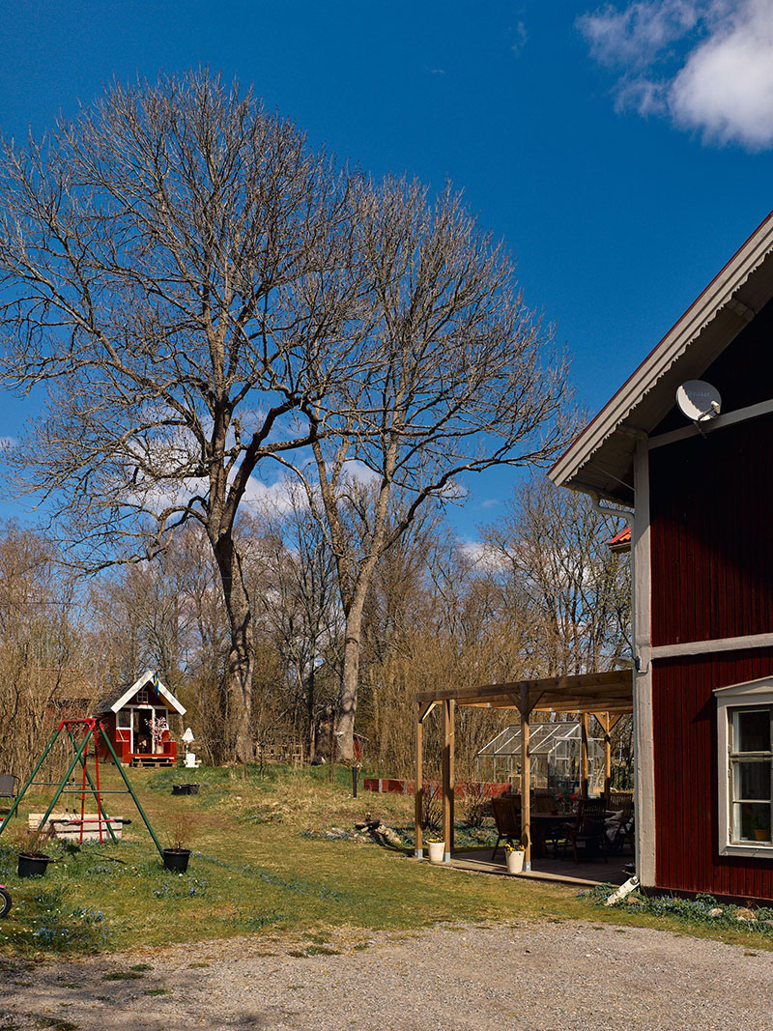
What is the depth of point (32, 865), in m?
10.641
